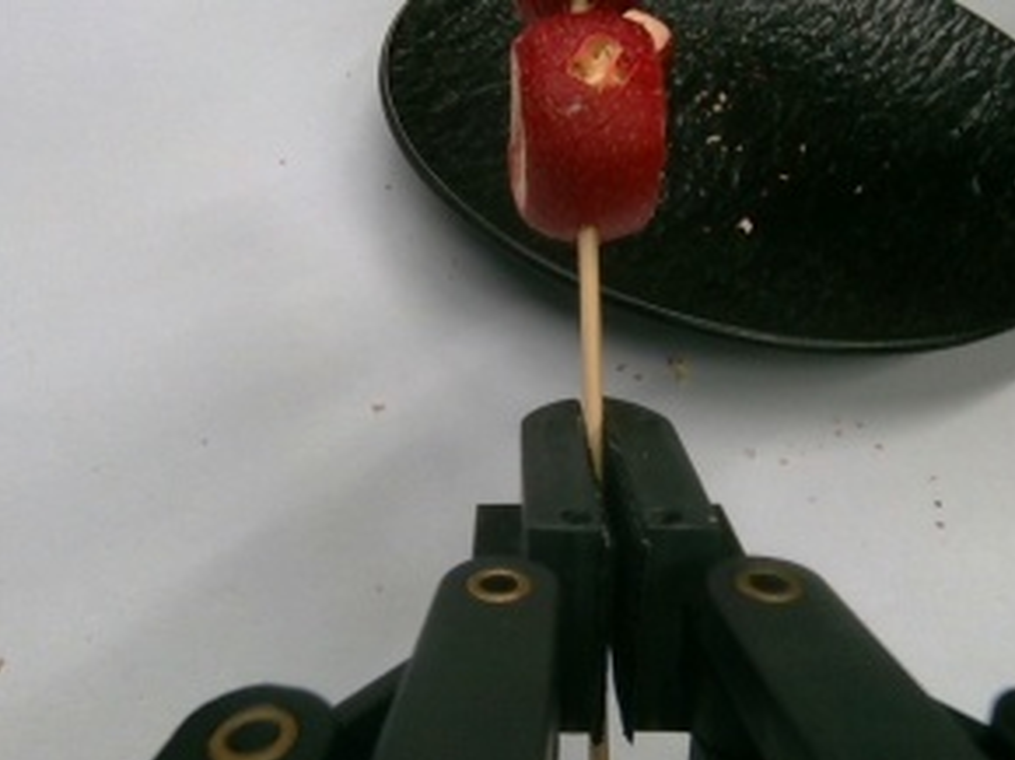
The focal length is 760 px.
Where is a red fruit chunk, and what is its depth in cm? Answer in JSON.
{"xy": [586, 57], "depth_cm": 9.6}
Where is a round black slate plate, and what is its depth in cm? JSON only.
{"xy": [883, 218], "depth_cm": 20.8}
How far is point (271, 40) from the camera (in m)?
0.256
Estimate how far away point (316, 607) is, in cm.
14.3
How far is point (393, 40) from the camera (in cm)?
21.8
